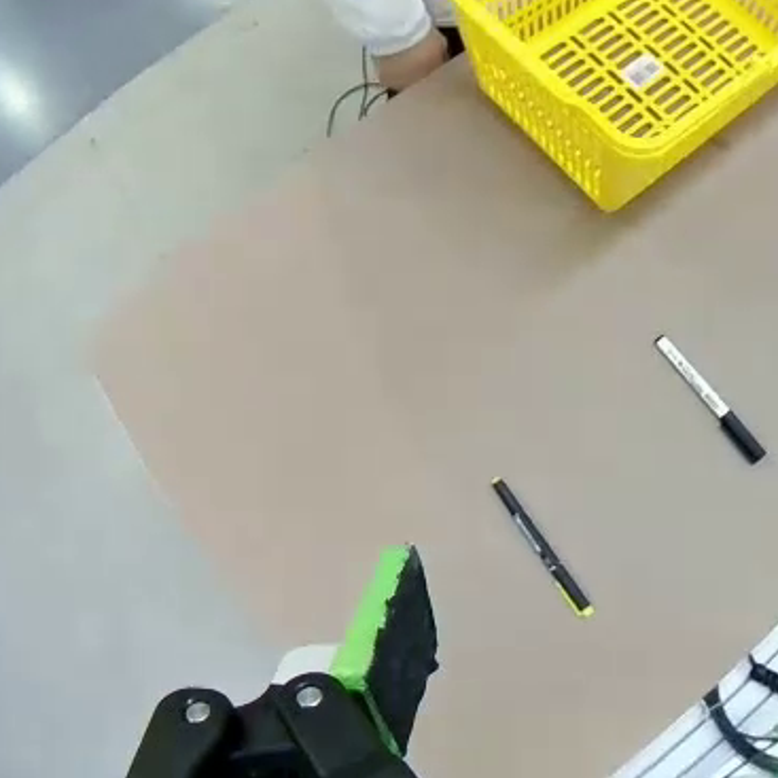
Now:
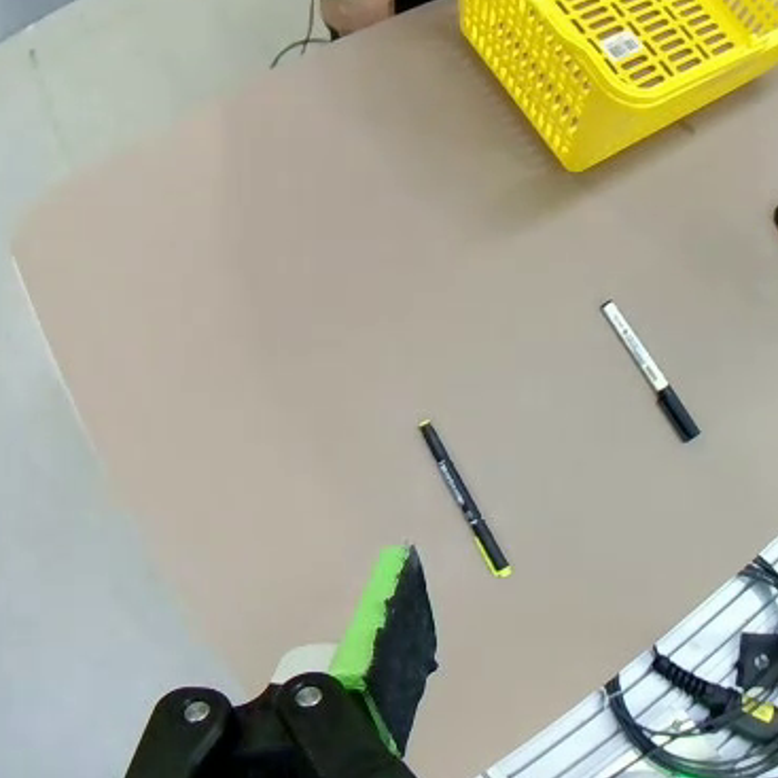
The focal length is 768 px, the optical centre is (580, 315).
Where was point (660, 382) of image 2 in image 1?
[721, 409]
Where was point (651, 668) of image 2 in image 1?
[749, 677]
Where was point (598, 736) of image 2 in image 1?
[703, 746]
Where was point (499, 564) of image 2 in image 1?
[581, 605]
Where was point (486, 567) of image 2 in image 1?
[569, 608]
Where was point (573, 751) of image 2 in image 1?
[680, 762]
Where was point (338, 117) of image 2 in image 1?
[373, 194]
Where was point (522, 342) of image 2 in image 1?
[580, 389]
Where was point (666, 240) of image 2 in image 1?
[712, 264]
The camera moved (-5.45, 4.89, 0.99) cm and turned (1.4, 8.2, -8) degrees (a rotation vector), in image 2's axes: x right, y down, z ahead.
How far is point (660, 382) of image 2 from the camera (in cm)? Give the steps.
In image 1: (721, 409)
Lens distortion: small
With the camera's turn undone = (721, 409) rotated by (-1.4, -8.2, 8) degrees = (595, 437)
Parallax in x = 595 - 660 = -65 px
Pixels from centre = 595 - 580 = 15 px
Depth = (focal length * move right - pixels from centre * move ahead) / parallax = (768 * (-5.45) - 15 * 0.99) / (-65) = (-4185.6 - 14.85) / (-65) = -4200.45 / (-65) = 64.6 cm
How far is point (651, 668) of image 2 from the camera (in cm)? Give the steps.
In image 1: (749, 677)
Lens distortion: too large to triangulate
Depth by eye: about 70.8 cm
